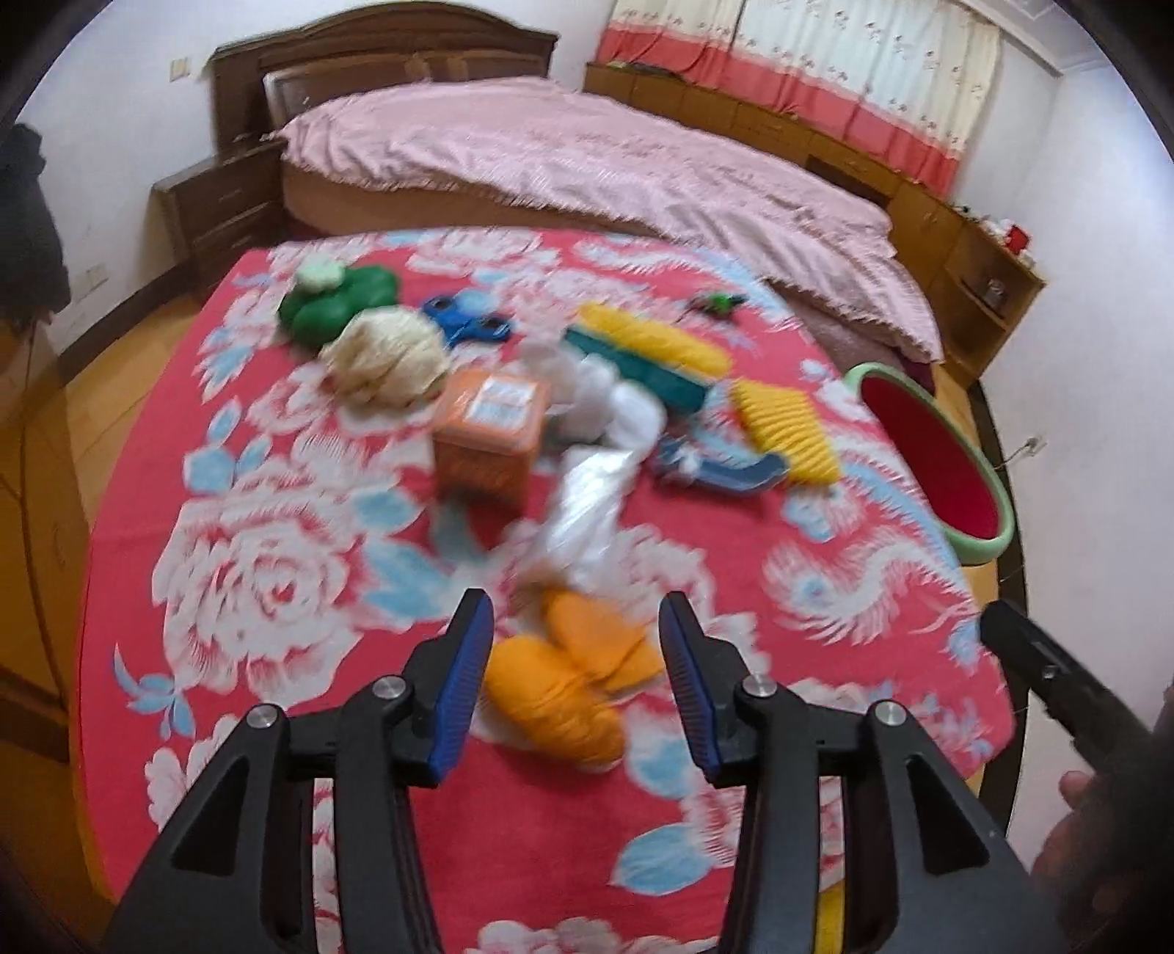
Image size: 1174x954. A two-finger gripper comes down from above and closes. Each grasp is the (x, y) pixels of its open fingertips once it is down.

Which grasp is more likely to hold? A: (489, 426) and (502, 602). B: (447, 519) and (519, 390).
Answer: B

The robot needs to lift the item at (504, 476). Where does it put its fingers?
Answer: [[424, 435], [562, 462]]

